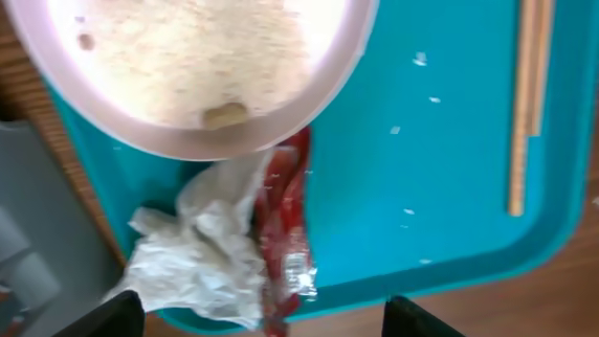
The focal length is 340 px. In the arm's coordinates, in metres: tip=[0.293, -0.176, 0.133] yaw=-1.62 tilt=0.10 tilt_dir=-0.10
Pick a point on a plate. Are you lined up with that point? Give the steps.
Plate: pixel (192, 63)
Going straight down, the gripper lands at: (262, 180)
Error right in the image ≈ -0.041 m
Error up in the image ≈ 0.064 m
Image right, in the arm's axes = (cos(yaw), sin(yaw)) = (cos(-1.62), sin(-1.62)) = (-0.049, -0.999)
Image up, in the arm's axes = (-sin(yaw), cos(yaw)) = (0.999, -0.049)
Move = error right · image right + error up · image up = -0.041 · (-0.049, -0.999) + 0.064 · (0.999, -0.049) = (0.066, 0.038) m
Goal = tip + move = (0.293, -0.176) + (0.066, 0.038) = (0.359, -0.138) m
Length of the move = √(0.066² + 0.038²) = 0.076 m
Lined up (within 0.02 m)? 0.076 ≥ 0.02, so no
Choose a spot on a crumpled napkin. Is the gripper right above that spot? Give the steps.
Crumpled napkin: pixel (196, 251)
Going straight down, the gripper lands at: (262, 180)
Error right in the image ≈ -0.042 m
Error up in the image ≈ -0.046 m
Image right, in the arm's axes = (cos(yaw), sin(yaw)) = (cos(-1.62), sin(-1.62)) = (-0.049, -0.999)
Image up, in the arm's axes = (-sin(yaw), cos(yaw)) = (0.999, -0.049)
Move = error right · image right + error up · image up = -0.042 · (-0.049, -0.999) + (-0.046) · (0.999, -0.049) = (-0.044, 0.044) m
Goal = tip + move = (0.293, -0.176) + (-0.044, 0.044) = (0.249, -0.132) m
Length of the move = √((-0.044)² + 0.044²) = 0.062 m
Lined up (within 0.02 m)? 0.062 ≥ 0.02, so no
